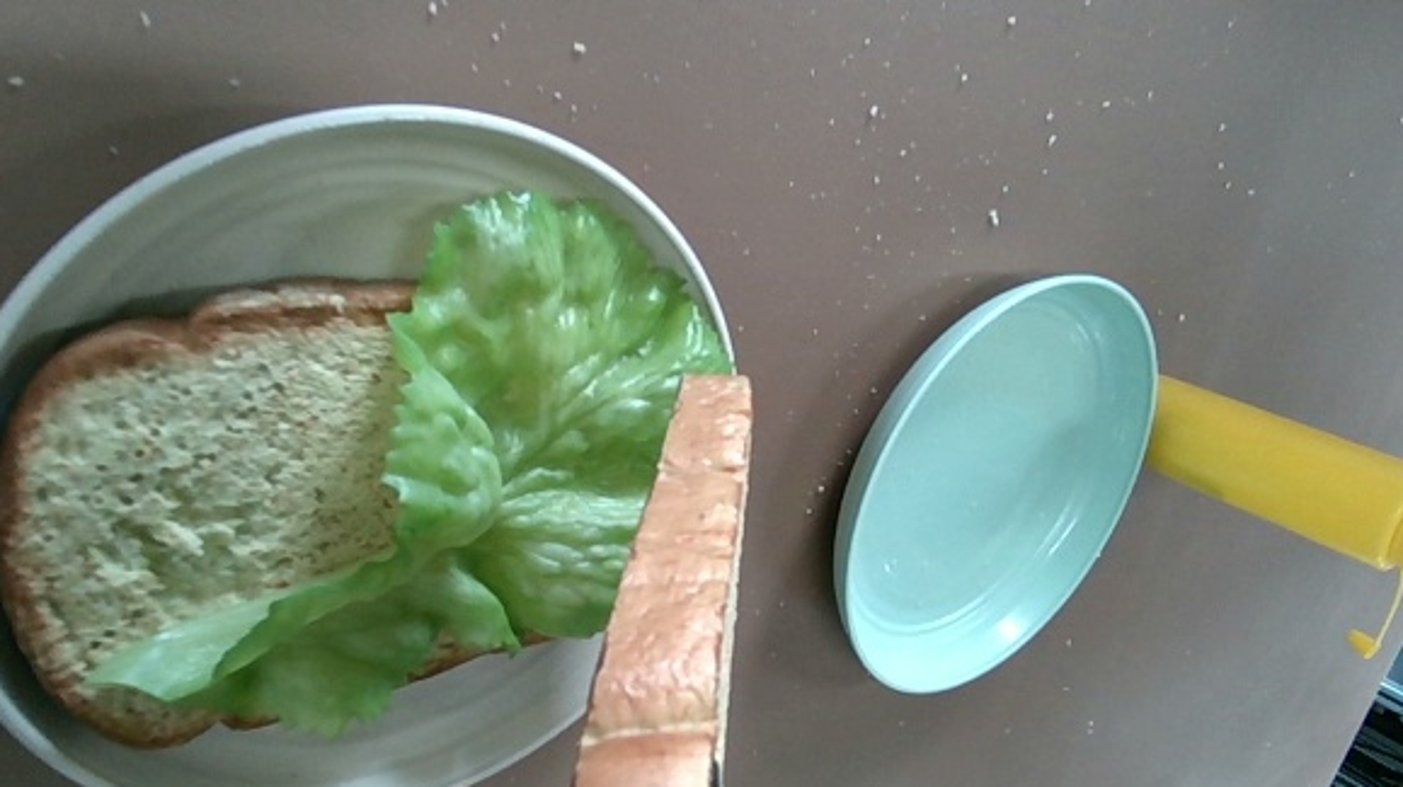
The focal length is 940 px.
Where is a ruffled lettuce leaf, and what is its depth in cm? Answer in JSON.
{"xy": [536, 398], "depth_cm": 24.5}
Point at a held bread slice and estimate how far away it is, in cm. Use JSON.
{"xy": [669, 621], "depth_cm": 14.3}
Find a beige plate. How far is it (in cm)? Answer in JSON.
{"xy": [76, 301], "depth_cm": 18.9}
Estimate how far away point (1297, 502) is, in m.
0.43
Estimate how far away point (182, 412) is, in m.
0.20
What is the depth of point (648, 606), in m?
0.15
